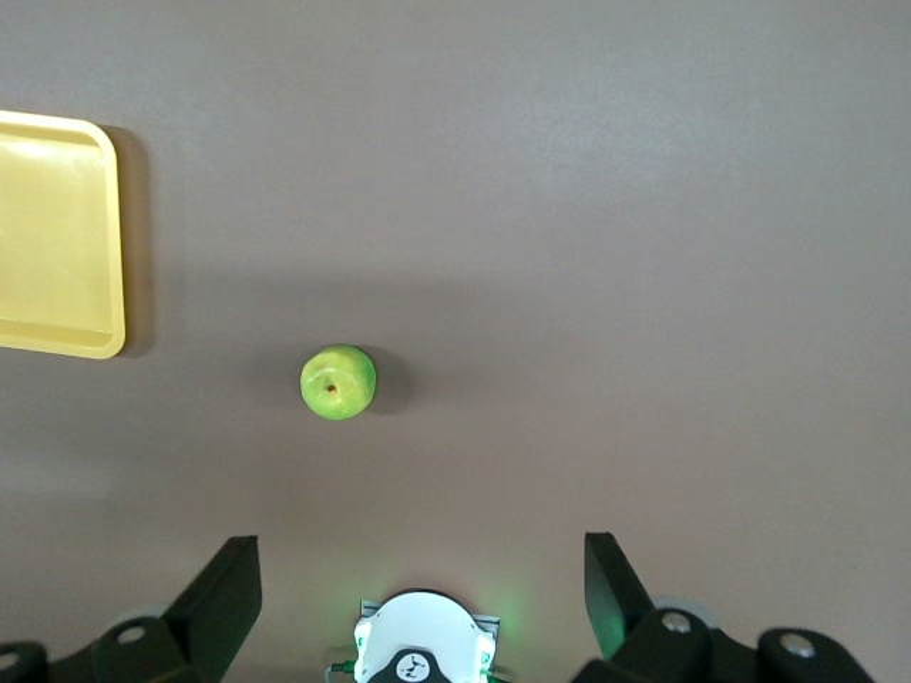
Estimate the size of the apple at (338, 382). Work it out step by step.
True span ≈ 8.2 cm
Edge pixels: (338, 345), (338, 420)
Span in the image = 420 - 345 = 75 px
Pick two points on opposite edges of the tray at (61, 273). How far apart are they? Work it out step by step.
True span ≈ 26.3 cm
Edge pixels: (62, 118), (62, 353)
Span in the image = 353 - 118 = 235 px
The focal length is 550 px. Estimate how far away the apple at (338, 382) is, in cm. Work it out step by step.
Distance from the camera = focal length * true span / span in the image = 550 * 8.2 / 75 = 60.1 cm
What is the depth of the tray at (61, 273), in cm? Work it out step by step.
Distance from the camera = focal length * true span / span in the image = 550 * 26.3 / 235 = 61.6 cm
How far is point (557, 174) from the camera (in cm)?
57.3
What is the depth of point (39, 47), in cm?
58.3
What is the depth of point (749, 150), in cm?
55.0
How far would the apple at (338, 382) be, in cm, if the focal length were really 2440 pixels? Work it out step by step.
Distance from the camera = focal length * true span / span in the image = 2440 * 8.2 / 75 = 266.8 cm
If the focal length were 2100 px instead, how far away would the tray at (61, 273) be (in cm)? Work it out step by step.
Distance from the camera = focal length * true span / span in the image = 2100 * 26.3 / 235 = 235.0 cm
